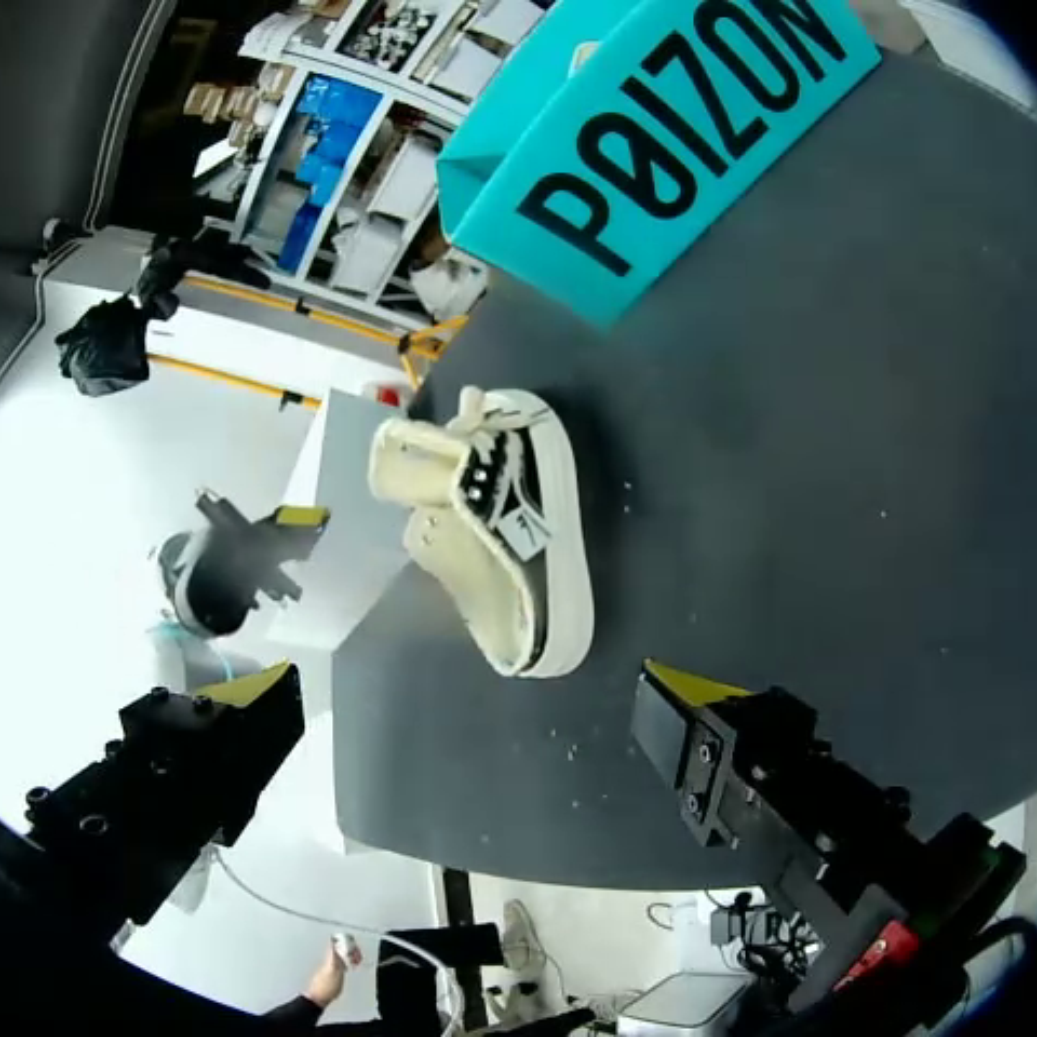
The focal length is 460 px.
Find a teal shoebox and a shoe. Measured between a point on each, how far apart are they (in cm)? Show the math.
Teal shoebox: at (605, 141), depth ≈ 21.5 cm
Shoe: at (485, 485), depth ≈ 30.5 cm
Offset in the image plane ≈ 23.7 cm
Depth offset = 30.5 - 21.5 = 9.0 cm
Distance = sqrt(offset in the image plane^2 + depth offset^2) = sqrt(23.7^2 + 9.0^2) = 25.4 cm
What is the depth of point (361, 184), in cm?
186.0
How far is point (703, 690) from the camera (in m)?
0.083
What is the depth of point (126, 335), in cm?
116.2
